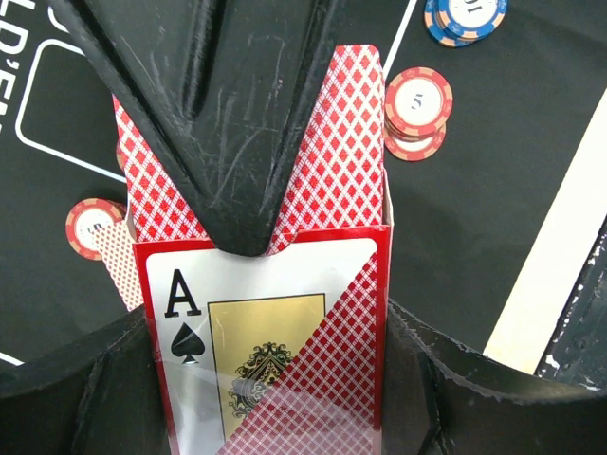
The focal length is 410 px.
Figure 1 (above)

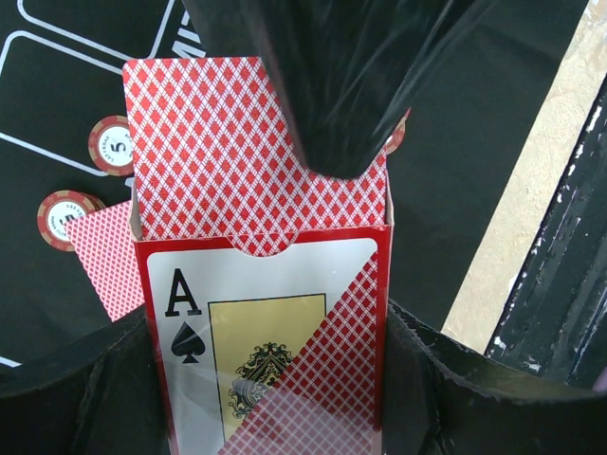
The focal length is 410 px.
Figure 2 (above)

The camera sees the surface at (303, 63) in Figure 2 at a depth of 6.1 centimetres.
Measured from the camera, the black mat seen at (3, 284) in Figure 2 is 28.1 centimetres away.
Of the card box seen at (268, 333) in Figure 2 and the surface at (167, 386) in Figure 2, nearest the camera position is the surface at (167, 386) in Figure 2.
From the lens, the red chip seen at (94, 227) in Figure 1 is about 25.7 centimetres away.
